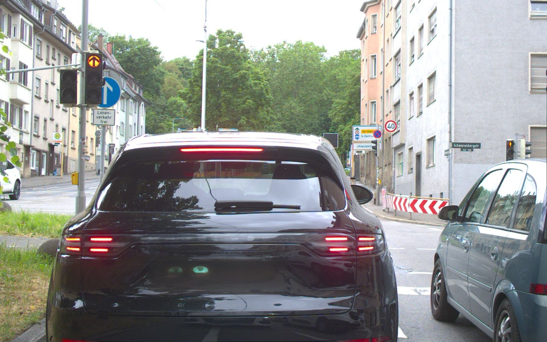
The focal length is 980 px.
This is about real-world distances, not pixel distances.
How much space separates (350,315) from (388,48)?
5896cm

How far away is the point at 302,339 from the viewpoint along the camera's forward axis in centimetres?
482

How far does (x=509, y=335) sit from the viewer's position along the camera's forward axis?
6863mm

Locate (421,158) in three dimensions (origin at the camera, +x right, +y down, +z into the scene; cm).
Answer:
(715, -41, 4659)

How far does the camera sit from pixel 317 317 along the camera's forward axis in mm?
4800

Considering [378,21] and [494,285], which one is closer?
[494,285]

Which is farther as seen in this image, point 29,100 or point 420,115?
point 29,100

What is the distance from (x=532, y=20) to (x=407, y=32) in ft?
52.5

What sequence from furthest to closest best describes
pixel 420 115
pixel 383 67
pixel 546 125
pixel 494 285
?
pixel 383 67, pixel 420 115, pixel 546 125, pixel 494 285

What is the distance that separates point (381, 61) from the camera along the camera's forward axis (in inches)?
2558

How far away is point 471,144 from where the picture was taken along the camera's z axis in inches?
1349

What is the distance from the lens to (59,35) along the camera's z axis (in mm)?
76129

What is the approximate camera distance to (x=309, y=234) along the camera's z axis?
4.90 m

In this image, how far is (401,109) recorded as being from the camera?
177 feet

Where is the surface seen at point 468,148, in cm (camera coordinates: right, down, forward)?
(727, -71, 3606)

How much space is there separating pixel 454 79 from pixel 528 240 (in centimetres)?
3217

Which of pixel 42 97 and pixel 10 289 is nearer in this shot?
pixel 10 289

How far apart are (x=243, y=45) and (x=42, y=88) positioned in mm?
18532

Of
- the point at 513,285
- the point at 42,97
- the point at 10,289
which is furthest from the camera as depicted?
the point at 42,97

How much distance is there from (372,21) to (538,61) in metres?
36.1

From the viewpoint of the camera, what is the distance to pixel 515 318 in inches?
265

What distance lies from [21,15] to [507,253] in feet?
210

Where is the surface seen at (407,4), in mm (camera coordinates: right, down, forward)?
(7373, -8801, 53041)
